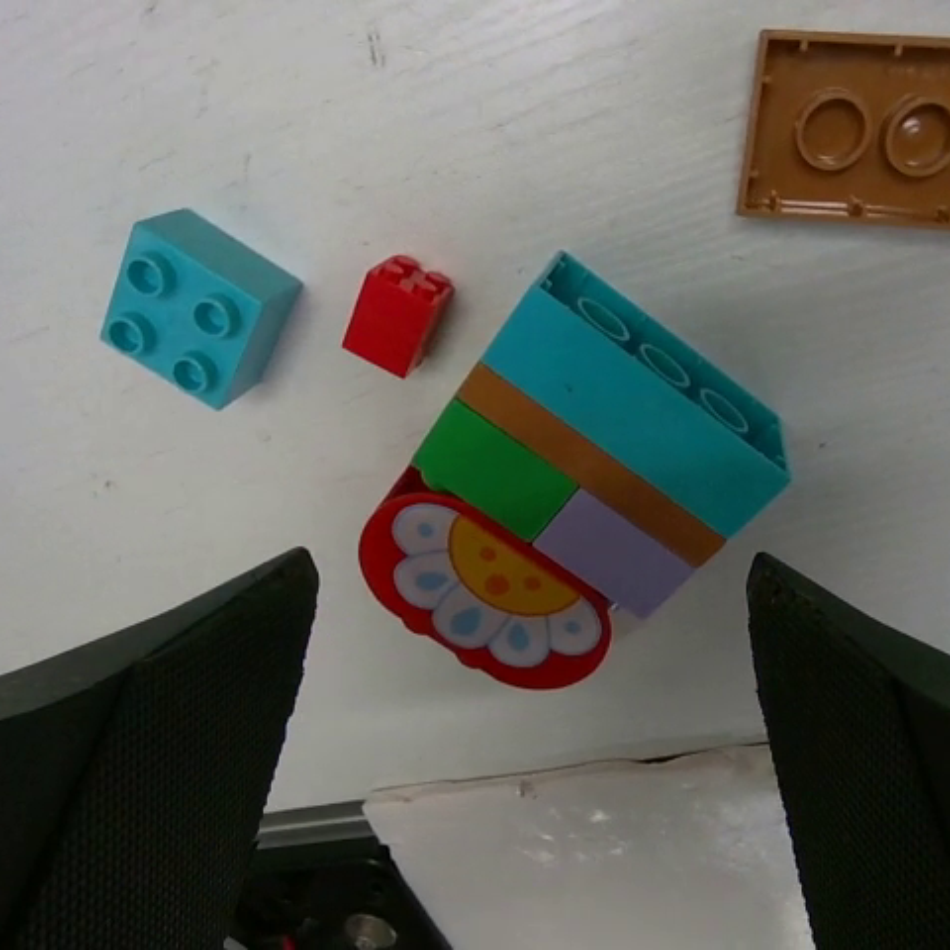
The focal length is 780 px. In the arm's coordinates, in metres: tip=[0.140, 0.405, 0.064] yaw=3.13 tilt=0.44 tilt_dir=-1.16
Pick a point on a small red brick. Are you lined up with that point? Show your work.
Small red brick: at (398, 315)
Going straight down, the gripper lands at: (552, 521)
Gap right in the image ≈ -0.037 m
Gap up in the image ≈ 0.039 m
Image right, in the arm's axes = (cos(yaw), sin(yaw)) = (cos(3.13), sin(3.13)) = (-1.000, 0.012)
Image up, in the arm's axes = (-sin(yaw), cos(yaw)) = (-0.012, -1.000)
Move = gap right × image right + gap up × image up = -0.037 × (-1.000, 0.012) + 0.039 × (-0.012, -1.000) = (0.037, -0.039) m
New position = tip + move = (0.140, 0.405) + (0.037, -0.039) = (0.177, 0.366) m
Length of the move = √(0.037² + (-0.039)²) = 0.054 m
Lined up (within 0.02 m)? 0.054 ≥ 0.02, so no
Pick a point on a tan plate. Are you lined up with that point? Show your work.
Tan plate: at (941, 133)
Going straight down, the gripper lands at: (552, 521)
Gap right in the image ≈ 0.068 m
Gap up in the image ≈ 0.076 m
Image right, in the arm's axes = (cos(yaw), sin(yaw)) = (cos(3.13), sin(3.13)) = (-1.000, 0.012)
Image up, in the arm's axes = (-sin(yaw), cos(yaw)) = (-0.012, -1.000)
Move = gap right × image right + gap up × image up = 0.068 × (-1.000, 0.012) + 0.076 × (-0.012, -1.000) = (-0.069, -0.075) m
New position = tip + move = (0.140, 0.405) + (-0.069, -0.075) = (0.071, 0.330) m
Length of the move = √((-0.069)² + (-0.075)²) = 0.102 m
Lined up (within 0.02 m)? 0.102 ≥ 0.02, so no
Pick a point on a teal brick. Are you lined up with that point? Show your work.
Teal brick: at (198, 307)
Going straight down, the gripper lands at: (552, 521)
Gap right in the image ≈ -0.079 m
Gap up in the image ≈ 0.040 m
Image right, in the arm's axes = (cos(yaw), sin(yaw)) = (cos(3.13), sin(3.13)) = (-1.000, 0.012)
Image up, in the arm's axes = (-sin(yaw), cos(yaw)) = (-0.012, -1.000)
Move = gap right × image right + gap up × image up = -0.079 × (-1.000, 0.012) + 0.040 × (-0.012, -1.000) = (0.079, -0.041) m
New position = tip + move = (0.140, 0.405) + (0.079, -0.041) = (0.219, 0.364) m
Length of the move = √(0.079² + (-0.041)²) = 0.089 m
Lined up (within 0.02 m)? 0.089 ≥ 0.02, so no
